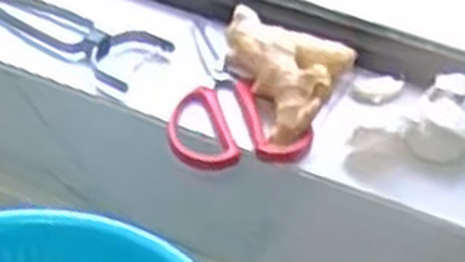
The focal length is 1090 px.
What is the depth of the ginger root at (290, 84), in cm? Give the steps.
Edge pixels: (229, 20), (352, 69)
Real span ≈ 8.4 cm
Span in the image = √((352 - 229)² + (69 - 20)²) = 132 px
Depth = focal length × real span / span in the image = 1090 × 8.4 / 132 = 69.4 cm
